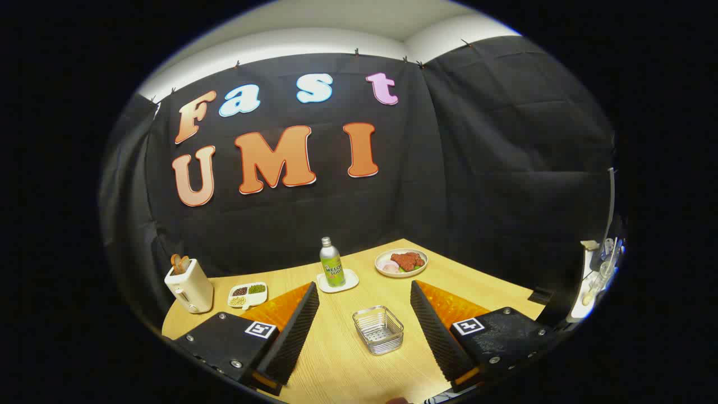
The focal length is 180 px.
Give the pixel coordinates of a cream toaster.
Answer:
(189, 285)

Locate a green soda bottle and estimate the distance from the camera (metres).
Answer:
[331, 262], 0.521 metres

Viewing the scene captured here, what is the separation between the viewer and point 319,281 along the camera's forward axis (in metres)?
0.585

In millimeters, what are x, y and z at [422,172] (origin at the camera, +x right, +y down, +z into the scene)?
(320, -227, 932)

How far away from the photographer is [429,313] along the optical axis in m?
0.087

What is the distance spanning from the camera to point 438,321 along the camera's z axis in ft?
0.241

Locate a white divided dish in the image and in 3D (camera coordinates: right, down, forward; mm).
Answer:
(248, 294), at (-384, 328, 464)

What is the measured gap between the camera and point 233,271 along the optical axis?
27.61 inches

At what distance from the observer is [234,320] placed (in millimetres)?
58

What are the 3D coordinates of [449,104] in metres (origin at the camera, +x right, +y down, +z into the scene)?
(0.497, -0.695, 0.811)

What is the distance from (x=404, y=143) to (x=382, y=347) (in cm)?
97.4

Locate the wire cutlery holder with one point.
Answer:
(378, 329)

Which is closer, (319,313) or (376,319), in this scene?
(376,319)

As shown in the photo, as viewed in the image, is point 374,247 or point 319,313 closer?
point 319,313

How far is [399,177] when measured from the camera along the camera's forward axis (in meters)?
0.927

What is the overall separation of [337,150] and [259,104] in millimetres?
479

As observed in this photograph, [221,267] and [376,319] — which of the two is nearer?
[376,319]

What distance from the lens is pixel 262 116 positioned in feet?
2.113

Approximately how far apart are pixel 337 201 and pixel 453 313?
2.556 feet

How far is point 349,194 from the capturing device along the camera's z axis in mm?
846

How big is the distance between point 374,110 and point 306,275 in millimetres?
934
